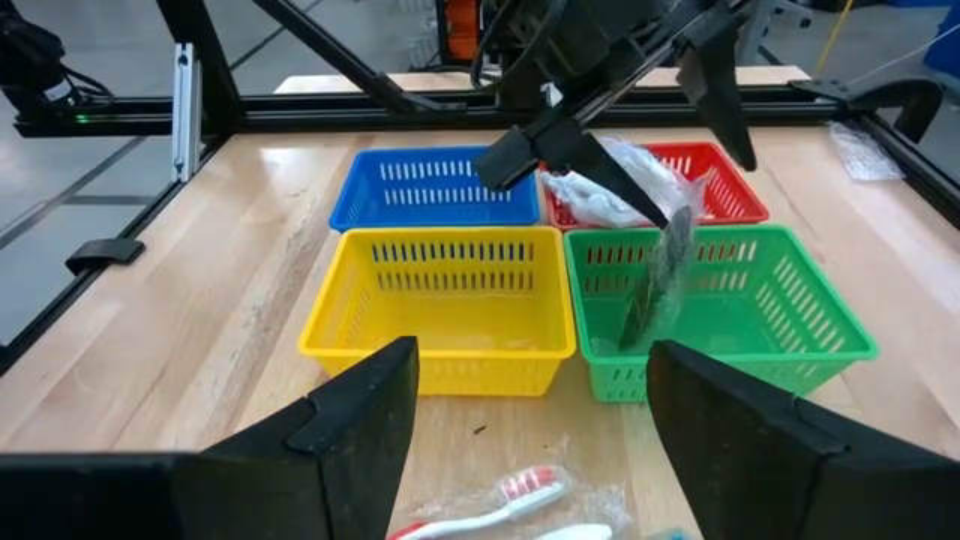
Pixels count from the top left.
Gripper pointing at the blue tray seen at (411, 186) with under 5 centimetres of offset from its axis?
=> no
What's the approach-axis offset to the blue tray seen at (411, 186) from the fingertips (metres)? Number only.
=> 0.345
